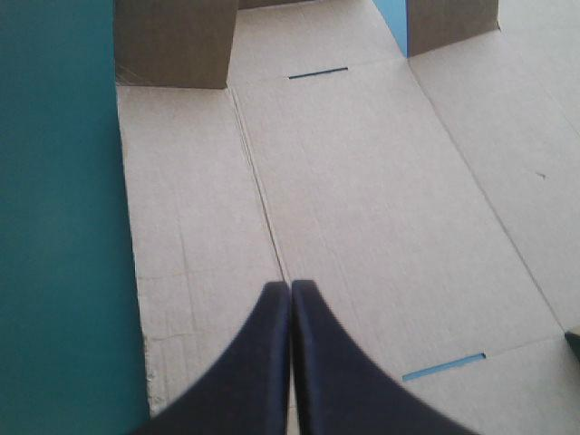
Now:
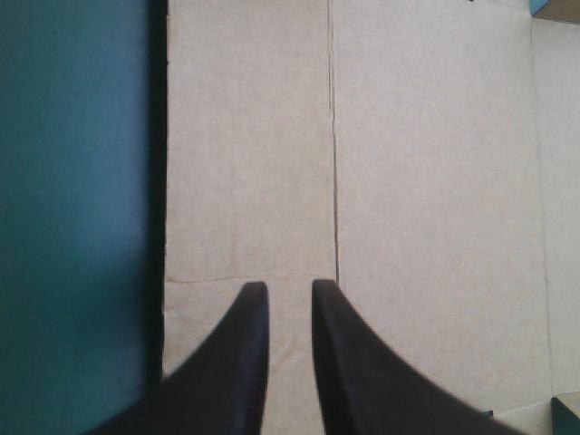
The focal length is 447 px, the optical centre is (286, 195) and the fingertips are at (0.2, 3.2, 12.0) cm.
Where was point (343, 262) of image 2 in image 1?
[282, 254]
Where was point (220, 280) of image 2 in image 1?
[177, 275]
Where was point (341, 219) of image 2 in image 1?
[273, 228]
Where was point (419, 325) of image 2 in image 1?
[366, 289]
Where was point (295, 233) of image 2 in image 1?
[233, 241]
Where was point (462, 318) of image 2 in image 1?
[414, 276]
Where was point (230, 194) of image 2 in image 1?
[175, 225]
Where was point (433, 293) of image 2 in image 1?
[374, 261]
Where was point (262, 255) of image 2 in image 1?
[207, 257]
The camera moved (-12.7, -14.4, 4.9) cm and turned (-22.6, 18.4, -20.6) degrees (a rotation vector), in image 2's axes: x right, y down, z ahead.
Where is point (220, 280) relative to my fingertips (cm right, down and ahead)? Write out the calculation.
Same point in image 1: (177, 275)
Lens distortion: small
With the camera's turn undone = (177, 275) rotated by (22.6, -18.4, 20.6) degrees = (10, 15)
Disparity in y = 15 - 280 = -265 px
Pixels from centre = 15 - 195 = -180 px
Depth = (focal length * move down - pixels from centre * move ahead) / disparity = (447 * (-14.4) - (-180) * 4.9) / (-265) = (-6436.8 - (-882)) / (-265) = -5554.8 / (-265) = 21.0 cm
Right of the camera = (x - centre x) * depth / focal length = (220 - 286) * 21.0 / 447 = -3.1 cm
Down from the camera = (y - centre y) * depth / focal length = (280 - 195) * 21.0 / 447 = 4.0 cm
Offset = (right, down, depth) - fingertips = (-3.1, 4.0, 21.0) - (0.2, 3.2, 12.0) = (-3.3, 0.8, 9.0) cm
If I closed now, would that point be between the fingertips? no
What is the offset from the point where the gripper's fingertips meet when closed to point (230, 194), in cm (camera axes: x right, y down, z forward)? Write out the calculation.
Same point in image 1: (175, 225)
Lens distortion: small
With the camera's turn undone = (175, 225) rotated by (22.6, -18.4, 20.6) degrees = (20, -47)
Disparity in y = -47 - 194 = -241 px
Pixels from centre = -47 - 195 = -242 px
Depth = (focal length * move down - pixels from centre * move ahead) / disparity = (447 * (-14.4) - (-242) * 4.9) / (-241) = (-6436.8 - (-1185.8)) / (-241) = -5251 / (-241) = 21.8 cm
Right of the camera = (x - centre x) * depth / focal length = (230 - 286) * 21.8 / 447 = -2.7 cm
Down from the camera = (y - centre y) * depth / focal length = (194 - 195) * 21.8 / 447 = 0.0 cm
Offset = (right, down, depth) - fingertips = (-2.7, 0.0, 21.8) - (0.2, 3.2, 12.0) = (-2.9, -3.2, 9.8) cm
If I closed now, would that point be between the fingertips? no
